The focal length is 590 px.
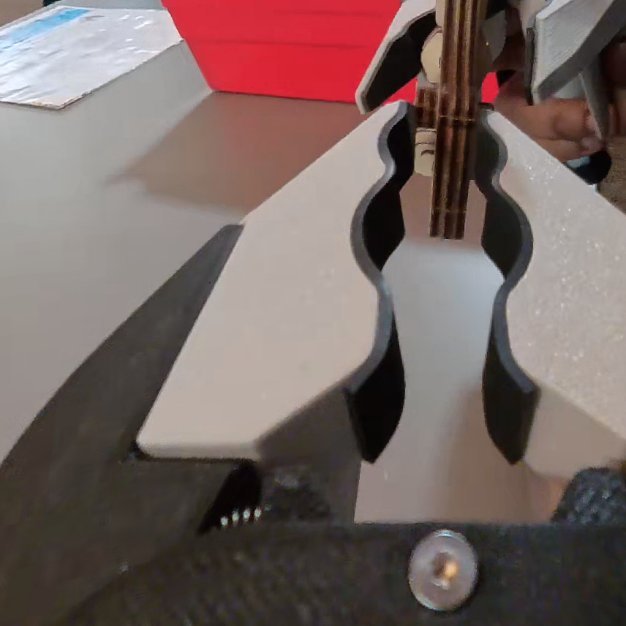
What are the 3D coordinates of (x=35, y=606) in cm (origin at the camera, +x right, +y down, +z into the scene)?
(-2.2, 2.3, 6.6)

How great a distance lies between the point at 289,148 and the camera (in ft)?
1.368

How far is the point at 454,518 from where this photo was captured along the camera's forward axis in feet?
0.722

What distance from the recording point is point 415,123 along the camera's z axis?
0.445 ft

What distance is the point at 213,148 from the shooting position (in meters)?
0.442

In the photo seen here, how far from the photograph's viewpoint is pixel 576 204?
9.1cm

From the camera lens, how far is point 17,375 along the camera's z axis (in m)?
0.330

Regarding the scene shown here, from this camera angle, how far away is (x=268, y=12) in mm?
402

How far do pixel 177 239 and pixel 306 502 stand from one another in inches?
12.80

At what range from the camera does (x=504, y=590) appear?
54mm

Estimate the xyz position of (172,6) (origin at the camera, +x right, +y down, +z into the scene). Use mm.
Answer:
(-109, -237, 447)

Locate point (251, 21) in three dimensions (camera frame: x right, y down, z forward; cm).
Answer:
(-4.7, -21.4, 41.7)

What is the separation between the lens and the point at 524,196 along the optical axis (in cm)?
9.5
